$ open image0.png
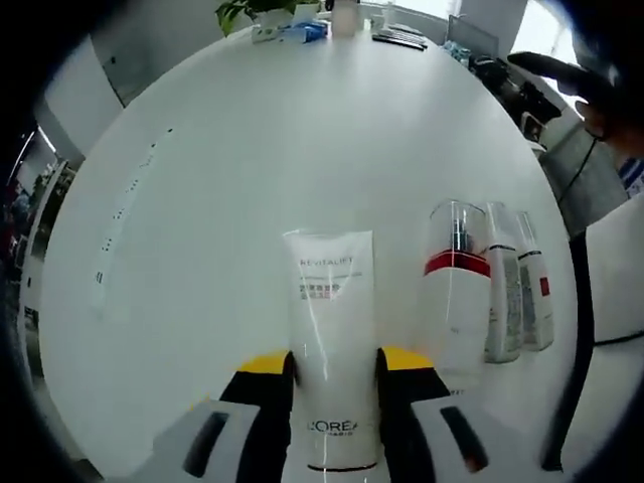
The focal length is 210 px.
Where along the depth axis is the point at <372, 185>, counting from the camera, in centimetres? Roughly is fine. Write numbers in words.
Sixteen centimetres.
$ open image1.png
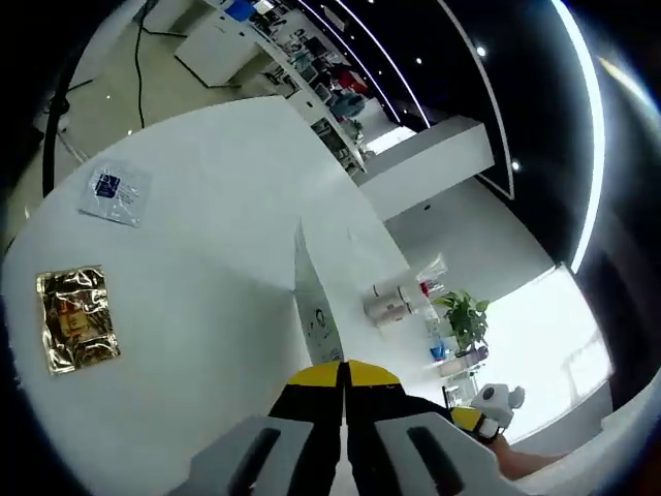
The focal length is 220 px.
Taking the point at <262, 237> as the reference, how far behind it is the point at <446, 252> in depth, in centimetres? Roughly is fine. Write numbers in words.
Two hundred sixty-two centimetres.
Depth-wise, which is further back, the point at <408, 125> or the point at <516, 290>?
The point at <408, 125>.
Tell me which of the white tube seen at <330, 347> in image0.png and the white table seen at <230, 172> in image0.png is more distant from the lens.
The white table.
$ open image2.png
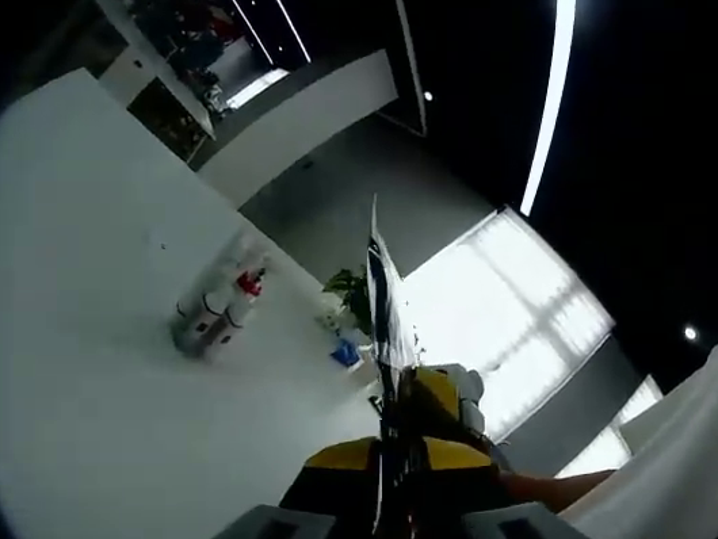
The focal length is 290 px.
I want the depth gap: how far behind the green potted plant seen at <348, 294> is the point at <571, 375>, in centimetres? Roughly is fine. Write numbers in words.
Seventy-two centimetres.
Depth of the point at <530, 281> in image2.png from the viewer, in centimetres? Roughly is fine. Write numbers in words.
Two hundred thirty-five centimetres.
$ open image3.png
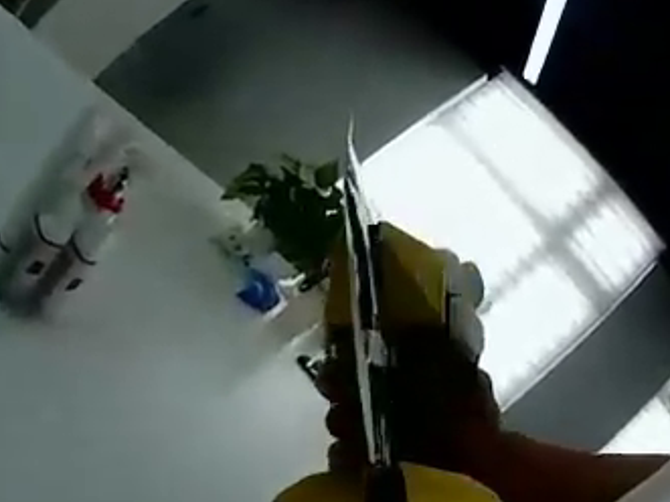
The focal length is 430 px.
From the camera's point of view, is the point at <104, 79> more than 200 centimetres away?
Yes.
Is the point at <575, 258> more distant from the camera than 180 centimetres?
Yes.
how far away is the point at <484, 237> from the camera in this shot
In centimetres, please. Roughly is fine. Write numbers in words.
Two hundred forty-eight centimetres.
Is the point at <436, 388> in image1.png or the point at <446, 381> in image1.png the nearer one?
The point at <436, 388> in image1.png.
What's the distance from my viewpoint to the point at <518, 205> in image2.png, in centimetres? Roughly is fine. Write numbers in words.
Two hundred sixty-three centimetres.
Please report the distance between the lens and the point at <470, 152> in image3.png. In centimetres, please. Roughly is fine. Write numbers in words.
Two hundred fifty-nine centimetres.
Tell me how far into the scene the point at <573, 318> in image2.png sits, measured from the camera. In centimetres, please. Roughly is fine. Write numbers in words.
Two hundred nine centimetres.
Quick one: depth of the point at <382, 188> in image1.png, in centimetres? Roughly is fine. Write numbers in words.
Two hundred sixty-nine centimetres.
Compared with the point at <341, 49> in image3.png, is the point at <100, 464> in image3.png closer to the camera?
Yes.
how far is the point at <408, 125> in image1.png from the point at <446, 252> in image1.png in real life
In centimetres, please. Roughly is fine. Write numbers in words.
Four hundred three centimetres.
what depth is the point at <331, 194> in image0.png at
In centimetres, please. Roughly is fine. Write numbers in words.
Sixteen centimetres.
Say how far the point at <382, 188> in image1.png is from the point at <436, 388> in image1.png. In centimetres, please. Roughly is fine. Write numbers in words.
Two hundred forty-seven centimetres.
